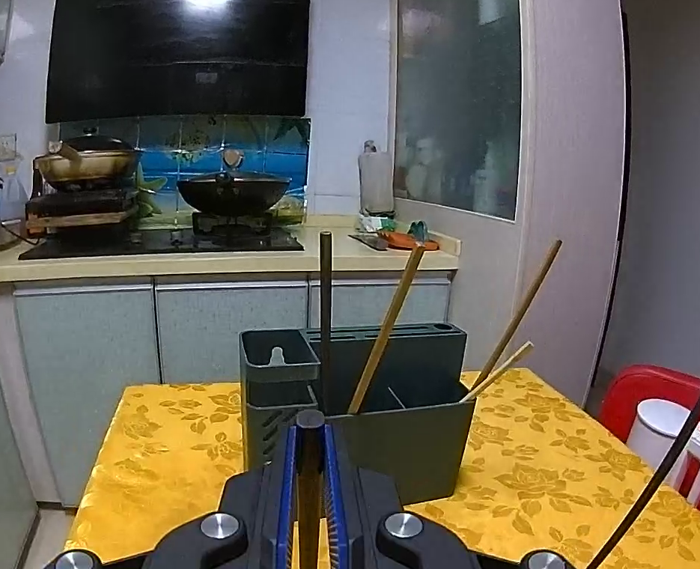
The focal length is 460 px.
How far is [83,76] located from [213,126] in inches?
18.90

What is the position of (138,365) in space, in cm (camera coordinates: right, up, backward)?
(-50.8, -19.2, -102.1)

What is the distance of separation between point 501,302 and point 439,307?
24.0 cm

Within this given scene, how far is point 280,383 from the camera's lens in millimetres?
347

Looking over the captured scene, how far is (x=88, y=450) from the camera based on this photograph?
103.4cm

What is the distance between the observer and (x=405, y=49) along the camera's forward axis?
4.830 ft

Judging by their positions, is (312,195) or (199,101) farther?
(312,195)

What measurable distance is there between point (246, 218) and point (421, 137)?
60.9 cm

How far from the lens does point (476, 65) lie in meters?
1.060

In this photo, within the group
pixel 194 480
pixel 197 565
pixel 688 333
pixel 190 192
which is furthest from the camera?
pixel 688 333

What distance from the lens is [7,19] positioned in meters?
1.100

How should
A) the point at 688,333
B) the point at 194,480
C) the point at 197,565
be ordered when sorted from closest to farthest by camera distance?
1. the point at 197,565
2. the point at 194,480
3. the point at 688,333

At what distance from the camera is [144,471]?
1.396 ft

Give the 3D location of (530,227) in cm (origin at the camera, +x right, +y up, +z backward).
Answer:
(38.1, 12.5, -92.0)

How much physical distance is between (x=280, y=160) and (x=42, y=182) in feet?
2.694

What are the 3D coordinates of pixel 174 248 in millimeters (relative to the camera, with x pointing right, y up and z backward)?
(-425, 94, -1071)

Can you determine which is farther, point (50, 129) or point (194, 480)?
point (50, 129)

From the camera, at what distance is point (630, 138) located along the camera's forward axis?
2.000 metres

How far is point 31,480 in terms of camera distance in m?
1.003

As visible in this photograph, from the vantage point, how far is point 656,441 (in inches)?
24.04

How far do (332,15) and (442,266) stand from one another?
101.8 cm

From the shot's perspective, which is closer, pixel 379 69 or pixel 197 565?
pixel 197 565

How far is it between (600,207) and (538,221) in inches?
7.94
